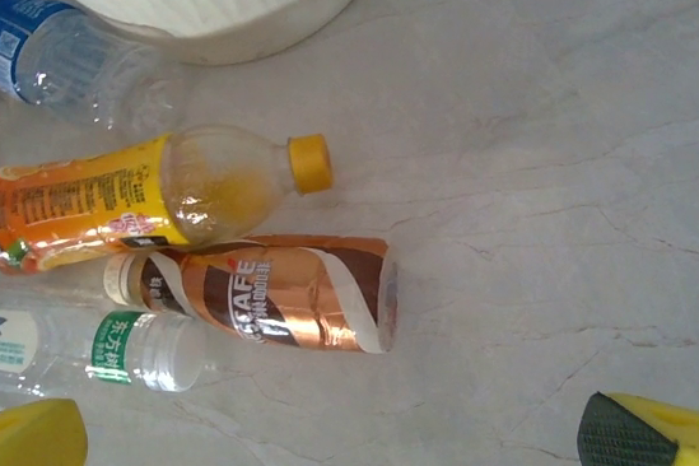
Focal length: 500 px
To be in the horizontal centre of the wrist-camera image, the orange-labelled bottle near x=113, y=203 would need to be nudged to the right.
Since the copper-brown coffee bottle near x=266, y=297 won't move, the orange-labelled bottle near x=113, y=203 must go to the right in the image to meet it.
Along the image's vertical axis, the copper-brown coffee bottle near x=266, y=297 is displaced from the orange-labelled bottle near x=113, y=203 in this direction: down.
